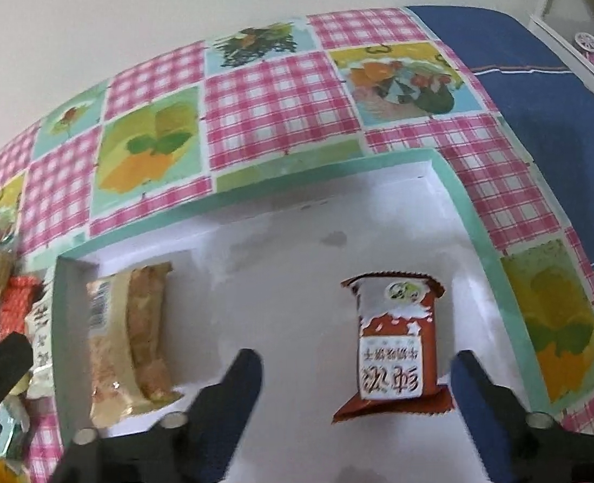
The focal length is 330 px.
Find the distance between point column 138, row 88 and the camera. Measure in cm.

31.9 cm from the camera.

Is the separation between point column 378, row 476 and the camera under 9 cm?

No.

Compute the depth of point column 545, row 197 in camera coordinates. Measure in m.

0.208 m or so.

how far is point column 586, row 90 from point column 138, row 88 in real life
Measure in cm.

Around 53.4 cm.

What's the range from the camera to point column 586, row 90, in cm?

Its depth is about 26.3 cm.

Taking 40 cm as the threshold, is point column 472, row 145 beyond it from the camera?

No.

